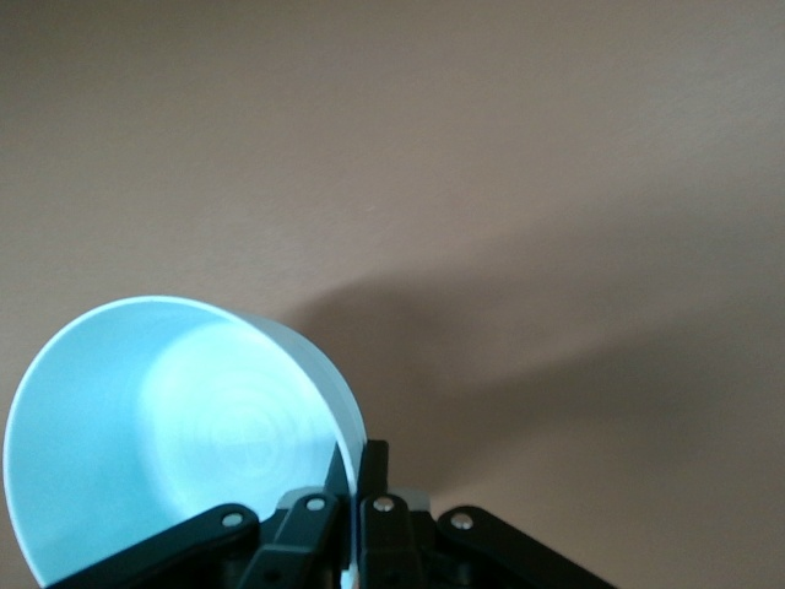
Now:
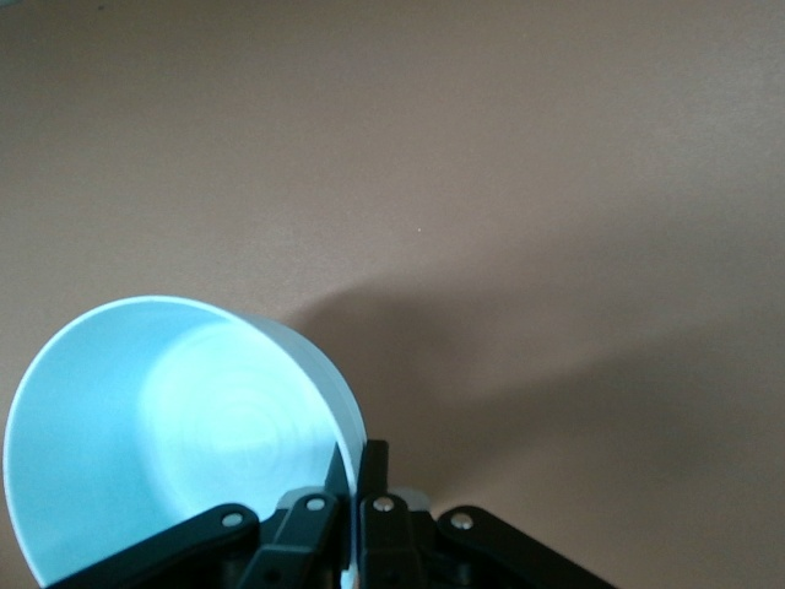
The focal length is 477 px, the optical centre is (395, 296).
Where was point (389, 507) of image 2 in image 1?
on the gripper
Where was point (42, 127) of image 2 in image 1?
out of view
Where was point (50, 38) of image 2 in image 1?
out of view
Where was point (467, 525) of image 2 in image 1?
on the gripper
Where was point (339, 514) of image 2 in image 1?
on the gripper
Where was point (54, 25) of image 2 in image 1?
out of view
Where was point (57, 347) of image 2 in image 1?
moved
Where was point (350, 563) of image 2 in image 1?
on the gripper
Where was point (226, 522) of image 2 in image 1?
on the gripper
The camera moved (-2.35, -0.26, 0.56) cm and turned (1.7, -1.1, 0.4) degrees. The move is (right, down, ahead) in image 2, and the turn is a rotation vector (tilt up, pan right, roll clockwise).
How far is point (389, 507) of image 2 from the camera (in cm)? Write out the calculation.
Same point in image 1: it moves with the camera, so can't triangulate
Depth by eye ~ 11.6 cm
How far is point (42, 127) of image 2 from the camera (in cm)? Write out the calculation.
Same point in image 1: out of view, so can't triangulate
Depth by eye ~ 26.5 cm
